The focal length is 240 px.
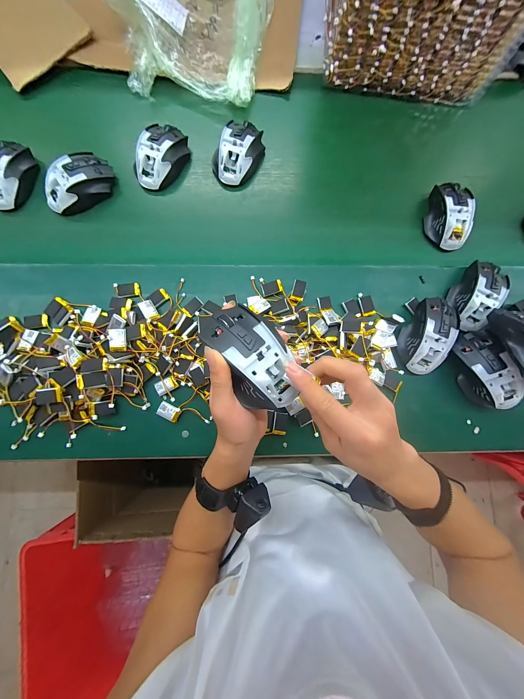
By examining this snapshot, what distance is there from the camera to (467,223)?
0.399 meters

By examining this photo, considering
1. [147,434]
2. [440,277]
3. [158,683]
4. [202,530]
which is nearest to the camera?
[158,683]

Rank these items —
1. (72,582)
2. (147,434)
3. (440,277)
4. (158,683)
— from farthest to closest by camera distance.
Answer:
(72,582)
(440,277)
(147,434)
(158,683)

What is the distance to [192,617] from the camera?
235 millimetres

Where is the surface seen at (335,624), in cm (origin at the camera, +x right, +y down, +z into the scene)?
(6.7, 24.9, 21.7)

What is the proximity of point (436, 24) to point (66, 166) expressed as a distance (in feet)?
2.034

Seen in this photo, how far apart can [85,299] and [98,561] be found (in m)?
1.023

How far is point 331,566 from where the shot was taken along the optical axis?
273 mm

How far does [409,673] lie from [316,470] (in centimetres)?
25.7

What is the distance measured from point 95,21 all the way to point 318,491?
93.3 centimetres

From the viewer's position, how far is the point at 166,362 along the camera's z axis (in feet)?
1.156

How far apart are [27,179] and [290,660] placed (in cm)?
72.1

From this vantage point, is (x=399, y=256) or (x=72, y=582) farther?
(x=72, y=582)

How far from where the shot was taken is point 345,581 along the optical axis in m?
0.252

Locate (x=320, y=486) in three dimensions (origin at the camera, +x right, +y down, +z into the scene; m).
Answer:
(0.097, 0.224, 0.392)

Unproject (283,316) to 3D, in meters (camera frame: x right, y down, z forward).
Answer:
(0.033, -0.051, 0.371)

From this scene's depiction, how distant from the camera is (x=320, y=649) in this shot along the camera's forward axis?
7.86 inches

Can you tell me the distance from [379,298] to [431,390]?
0.166 metres

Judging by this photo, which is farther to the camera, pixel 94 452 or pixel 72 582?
pixel 72 582

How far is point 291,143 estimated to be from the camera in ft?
1.461

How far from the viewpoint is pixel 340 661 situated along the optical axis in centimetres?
18.9

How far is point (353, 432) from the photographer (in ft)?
0.631

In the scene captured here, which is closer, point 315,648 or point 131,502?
point 315,648
